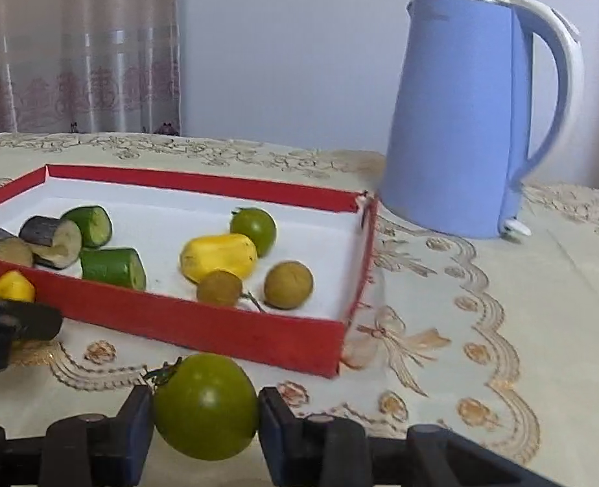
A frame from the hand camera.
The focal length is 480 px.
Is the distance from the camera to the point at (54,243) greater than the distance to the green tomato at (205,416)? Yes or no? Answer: Yes.
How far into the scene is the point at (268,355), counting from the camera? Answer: Roughly 24.6 cm.
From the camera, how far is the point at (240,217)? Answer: Roughly 34.9 cm.
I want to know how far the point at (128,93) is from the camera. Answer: Roughly 130.0 cm.
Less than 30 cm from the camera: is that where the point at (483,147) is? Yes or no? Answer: No.
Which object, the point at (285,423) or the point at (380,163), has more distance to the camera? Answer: The point at (380,163).
